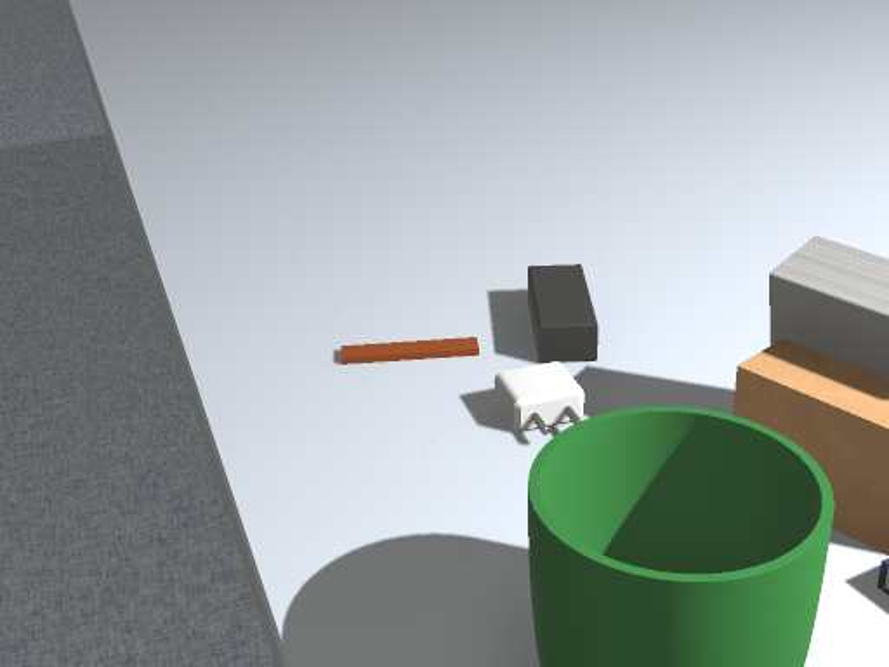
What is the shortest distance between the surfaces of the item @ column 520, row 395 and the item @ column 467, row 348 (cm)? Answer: 5.4
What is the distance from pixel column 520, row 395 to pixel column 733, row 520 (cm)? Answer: 16.7
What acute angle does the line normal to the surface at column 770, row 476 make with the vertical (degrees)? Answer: 89
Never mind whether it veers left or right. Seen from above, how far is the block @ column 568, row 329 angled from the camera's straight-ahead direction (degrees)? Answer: 0
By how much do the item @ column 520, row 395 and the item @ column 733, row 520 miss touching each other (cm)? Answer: 11.3
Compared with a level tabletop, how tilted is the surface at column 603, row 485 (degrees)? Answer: 89
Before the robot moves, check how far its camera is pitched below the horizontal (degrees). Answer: 28
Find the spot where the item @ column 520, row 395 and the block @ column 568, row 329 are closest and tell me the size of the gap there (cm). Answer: 3.1
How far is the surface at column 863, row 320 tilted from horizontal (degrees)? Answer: 80
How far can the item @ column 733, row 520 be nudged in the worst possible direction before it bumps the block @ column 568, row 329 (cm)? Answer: 19.8
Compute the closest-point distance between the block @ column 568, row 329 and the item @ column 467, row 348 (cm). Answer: 3.4
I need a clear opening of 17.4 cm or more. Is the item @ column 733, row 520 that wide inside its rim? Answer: no
